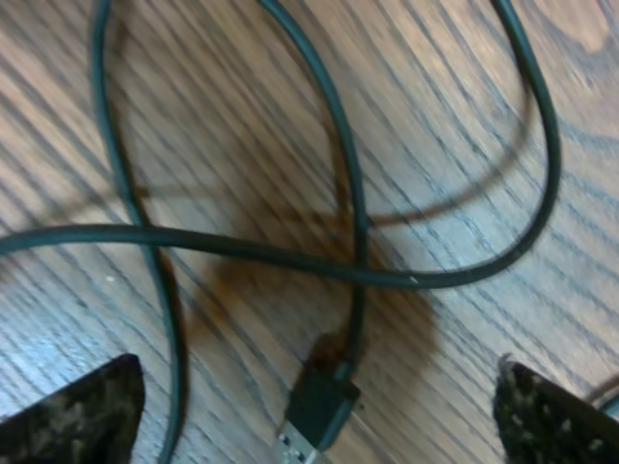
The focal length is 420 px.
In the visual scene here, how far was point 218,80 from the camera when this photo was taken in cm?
10.6

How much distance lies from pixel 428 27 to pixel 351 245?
60 millimetres

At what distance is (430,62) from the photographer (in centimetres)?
10.8

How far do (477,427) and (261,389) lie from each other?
0.07 m

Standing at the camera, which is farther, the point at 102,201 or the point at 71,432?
the point at 102,201

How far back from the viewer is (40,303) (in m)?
0.11

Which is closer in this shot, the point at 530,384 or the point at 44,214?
the point at 530,384

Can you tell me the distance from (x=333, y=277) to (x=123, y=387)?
0.06 m

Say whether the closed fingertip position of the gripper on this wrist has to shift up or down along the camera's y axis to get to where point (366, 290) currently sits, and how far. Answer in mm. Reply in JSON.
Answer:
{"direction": "up", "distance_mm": 18}

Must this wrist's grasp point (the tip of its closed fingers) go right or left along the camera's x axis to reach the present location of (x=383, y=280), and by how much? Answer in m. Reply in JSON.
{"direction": "right", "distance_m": 0.018}

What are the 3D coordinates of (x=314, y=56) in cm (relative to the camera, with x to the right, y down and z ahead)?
(0.1, -4.4, 10.6)

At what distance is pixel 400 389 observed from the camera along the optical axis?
0.12m

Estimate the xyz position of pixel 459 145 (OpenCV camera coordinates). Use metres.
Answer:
(0.040, -0.023, 0.111)

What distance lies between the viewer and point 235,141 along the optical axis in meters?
0.11

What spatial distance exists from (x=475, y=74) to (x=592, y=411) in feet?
0.27

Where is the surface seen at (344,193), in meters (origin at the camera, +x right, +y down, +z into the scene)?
(0.009, -0.010, 0.111)

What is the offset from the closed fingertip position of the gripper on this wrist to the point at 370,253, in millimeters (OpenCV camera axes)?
(14, -28, 18)

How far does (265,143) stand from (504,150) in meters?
0.06

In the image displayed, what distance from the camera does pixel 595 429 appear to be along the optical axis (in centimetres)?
6.2

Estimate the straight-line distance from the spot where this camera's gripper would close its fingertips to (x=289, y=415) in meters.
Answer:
0.03

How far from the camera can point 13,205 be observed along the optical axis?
0.354ft

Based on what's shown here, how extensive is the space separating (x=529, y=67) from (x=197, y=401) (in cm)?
12.7

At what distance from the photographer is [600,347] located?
120mm

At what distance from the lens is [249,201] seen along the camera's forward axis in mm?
110

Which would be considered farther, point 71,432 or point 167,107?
point 167,107
